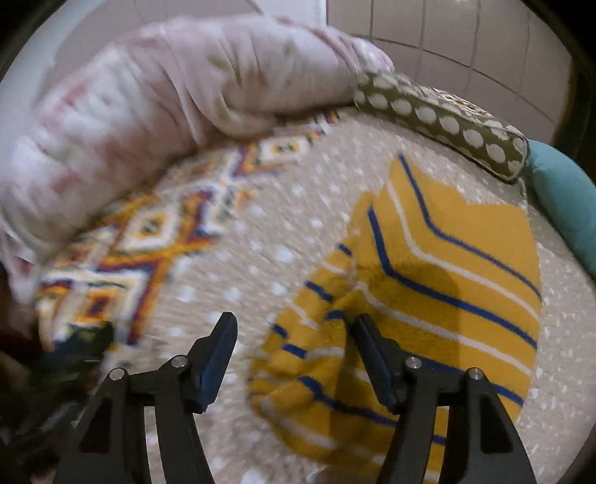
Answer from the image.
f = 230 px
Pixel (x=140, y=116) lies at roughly 0.223 metres from the camera.
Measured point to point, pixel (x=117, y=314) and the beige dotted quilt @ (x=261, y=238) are 0.181 metres apart.
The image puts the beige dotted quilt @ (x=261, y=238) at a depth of 0.227 metres.
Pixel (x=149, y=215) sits 0.266 metres from the camera.
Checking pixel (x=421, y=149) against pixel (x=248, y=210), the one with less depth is pixel (x=248, y=210).
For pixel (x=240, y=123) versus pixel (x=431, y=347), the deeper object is pixel (x=240, y=123).
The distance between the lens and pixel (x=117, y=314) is 0.184 metres.
